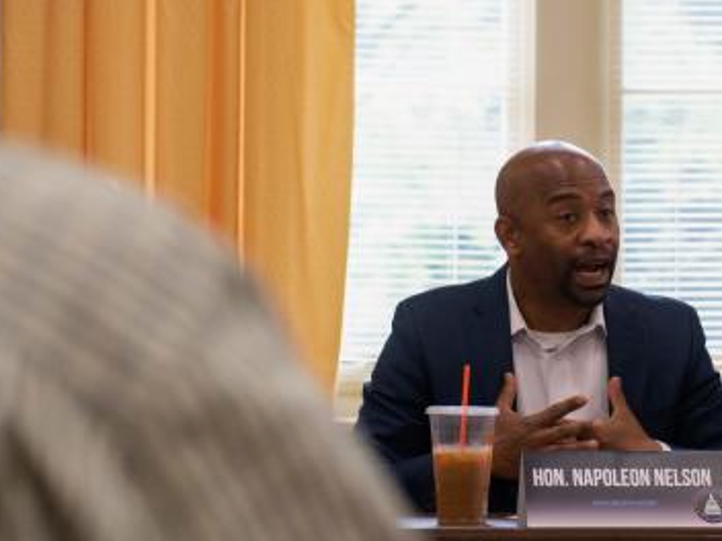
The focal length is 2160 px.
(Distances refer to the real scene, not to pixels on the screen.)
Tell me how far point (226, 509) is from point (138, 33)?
4.41m

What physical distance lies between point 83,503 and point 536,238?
10.5 ft

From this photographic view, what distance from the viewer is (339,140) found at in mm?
5293

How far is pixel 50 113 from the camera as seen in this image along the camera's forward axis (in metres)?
5.25

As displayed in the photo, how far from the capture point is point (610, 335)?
13.2 ft

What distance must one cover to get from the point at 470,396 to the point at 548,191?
42 centimetres

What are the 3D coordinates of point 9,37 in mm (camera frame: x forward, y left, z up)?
(5262, 842, 561)

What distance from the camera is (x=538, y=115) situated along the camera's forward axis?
5.52 m

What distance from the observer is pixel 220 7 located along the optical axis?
17.3ft

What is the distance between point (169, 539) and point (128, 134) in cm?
437

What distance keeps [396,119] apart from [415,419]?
1.71 meters

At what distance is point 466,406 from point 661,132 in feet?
7.81

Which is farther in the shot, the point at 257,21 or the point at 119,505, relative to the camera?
the point at 257,21

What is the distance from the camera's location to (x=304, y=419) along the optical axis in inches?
35.6

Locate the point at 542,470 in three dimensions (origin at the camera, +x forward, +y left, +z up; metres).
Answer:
(3.30, -0.28, -0.31)

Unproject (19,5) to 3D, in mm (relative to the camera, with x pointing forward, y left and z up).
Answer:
(5253, 817, 639)

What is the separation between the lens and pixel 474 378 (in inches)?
155

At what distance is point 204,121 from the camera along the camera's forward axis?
524 centimetres

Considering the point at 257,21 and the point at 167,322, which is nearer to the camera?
the point at 167,322

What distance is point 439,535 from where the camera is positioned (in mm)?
3207
